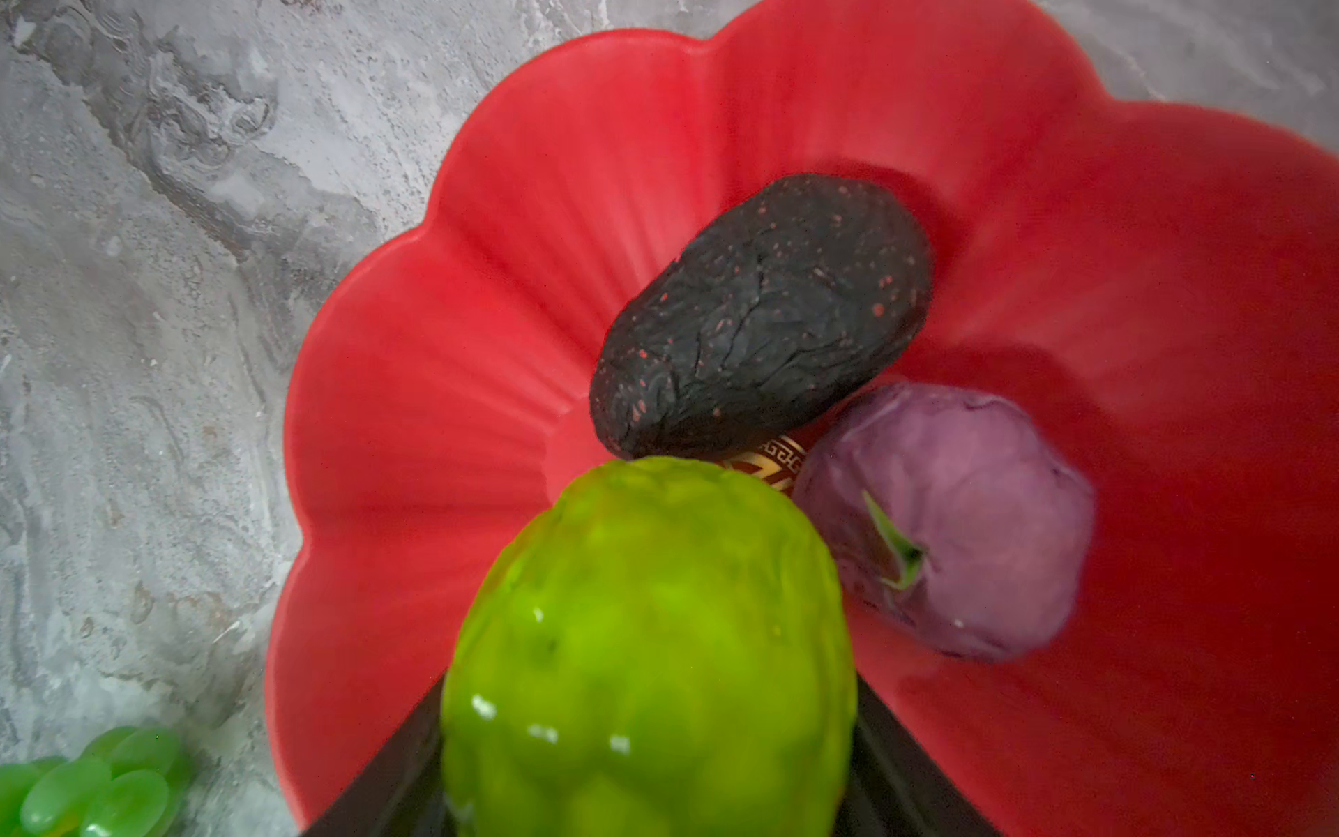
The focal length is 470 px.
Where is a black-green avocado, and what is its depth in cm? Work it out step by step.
Pixel: (760, 311)
Edge pixels: (692, 241), (821, 415)
Size in the image = √((821 − 692)² + (415 − 241)²) = 217 px
Physical size ≈ 4.9 cm
Depth = focal length × physical size ÷ size in the image = 470 × 4.9 ÷ 217 = 10.6 cm
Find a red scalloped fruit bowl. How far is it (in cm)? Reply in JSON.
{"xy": [507, 254], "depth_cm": 14.0}
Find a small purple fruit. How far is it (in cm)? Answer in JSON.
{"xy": [955, 514], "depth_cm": 9.0}
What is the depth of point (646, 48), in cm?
12.5
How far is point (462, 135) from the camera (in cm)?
12.8
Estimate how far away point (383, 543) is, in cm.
13.6
